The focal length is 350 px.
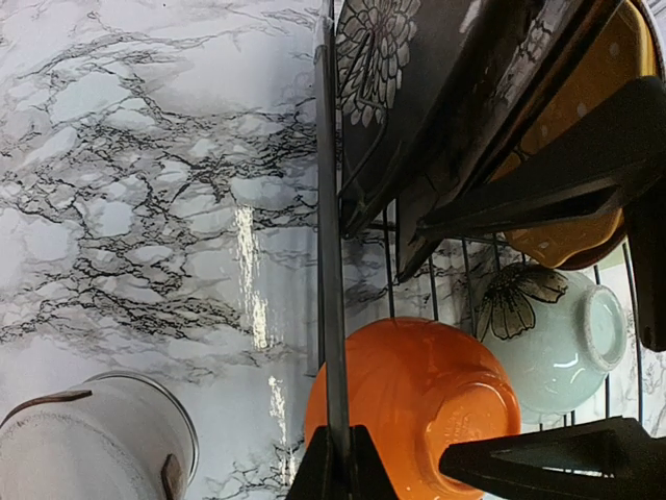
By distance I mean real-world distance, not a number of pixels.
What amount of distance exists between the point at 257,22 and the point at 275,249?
0.195 meters

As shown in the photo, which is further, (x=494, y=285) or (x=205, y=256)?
(x=494, y=285)

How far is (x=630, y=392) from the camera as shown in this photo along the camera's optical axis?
0.290 m

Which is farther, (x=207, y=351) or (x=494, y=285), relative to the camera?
(x=494, y=285)

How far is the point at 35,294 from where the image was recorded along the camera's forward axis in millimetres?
144

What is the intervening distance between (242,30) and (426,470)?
305mm

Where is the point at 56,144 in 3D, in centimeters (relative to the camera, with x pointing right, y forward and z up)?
(-17.9, 16.5, 7.2)

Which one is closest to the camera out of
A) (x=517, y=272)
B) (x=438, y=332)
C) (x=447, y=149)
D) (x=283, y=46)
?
(x=447, y=149)

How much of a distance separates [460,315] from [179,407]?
0.184 m

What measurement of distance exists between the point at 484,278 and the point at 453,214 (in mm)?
169

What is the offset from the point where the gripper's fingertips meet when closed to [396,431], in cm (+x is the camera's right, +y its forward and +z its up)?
(2.1, 2.8, -1.3)

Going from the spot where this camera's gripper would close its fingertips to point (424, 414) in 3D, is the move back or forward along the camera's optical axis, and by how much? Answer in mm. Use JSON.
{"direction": "forward", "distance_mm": 27}

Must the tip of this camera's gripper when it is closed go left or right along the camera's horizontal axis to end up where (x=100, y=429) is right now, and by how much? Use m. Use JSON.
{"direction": "left", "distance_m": 0.072}

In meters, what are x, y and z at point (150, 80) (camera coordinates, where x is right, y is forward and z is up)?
(-0.130, 0.197, 0.121)

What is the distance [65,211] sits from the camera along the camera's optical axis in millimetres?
160

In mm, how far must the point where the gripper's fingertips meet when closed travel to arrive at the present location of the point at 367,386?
44

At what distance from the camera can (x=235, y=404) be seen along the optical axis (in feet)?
0.555

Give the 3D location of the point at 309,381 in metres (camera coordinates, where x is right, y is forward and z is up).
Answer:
(-0.016, 0.186, -0.068)

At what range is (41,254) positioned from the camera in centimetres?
15.0

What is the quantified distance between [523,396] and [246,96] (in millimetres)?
259

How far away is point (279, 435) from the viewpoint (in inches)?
6.76

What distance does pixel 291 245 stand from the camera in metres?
0.202

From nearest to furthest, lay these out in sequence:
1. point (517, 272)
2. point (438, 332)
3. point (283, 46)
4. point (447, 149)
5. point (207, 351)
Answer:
point (447, 149), point (438, 332), point (207, 351), point (517, 272), point (283, 46)

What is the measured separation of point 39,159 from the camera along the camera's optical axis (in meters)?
0.159

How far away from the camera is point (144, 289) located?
0.551 ft

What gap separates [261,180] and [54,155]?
138 millimetres
